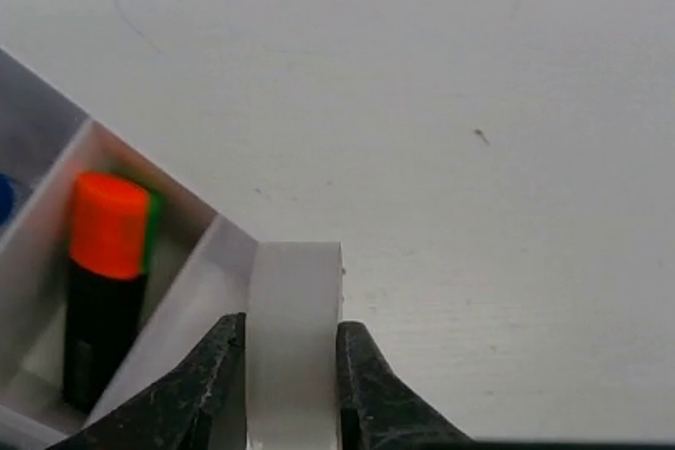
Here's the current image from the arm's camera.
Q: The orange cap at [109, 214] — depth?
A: About 22.8 cm from the camera.
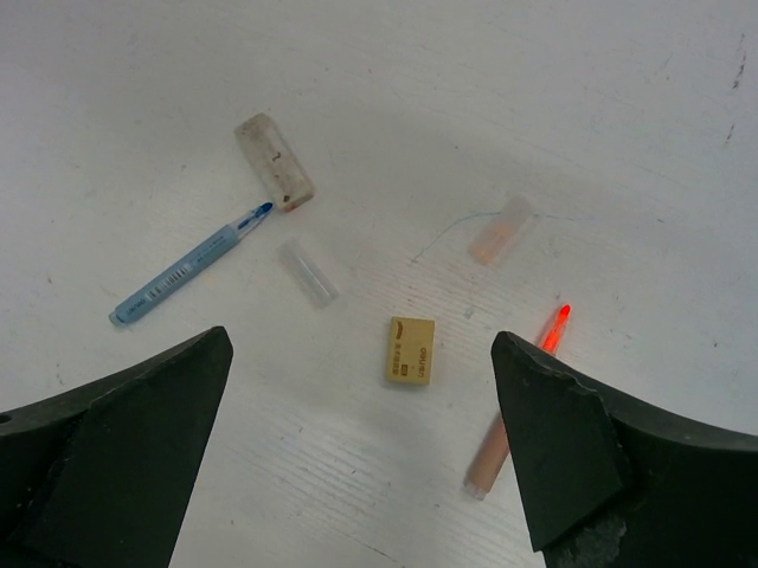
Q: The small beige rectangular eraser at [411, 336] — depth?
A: About 23.1 cm from the camera.
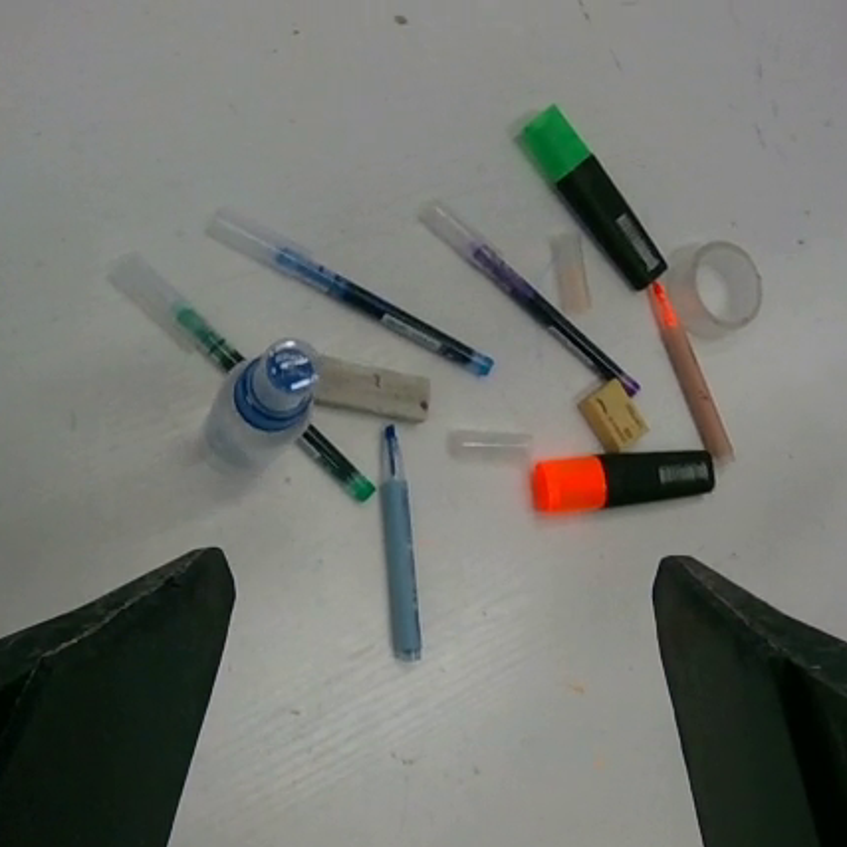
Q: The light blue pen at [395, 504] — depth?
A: About 35.2 cm from the camera.
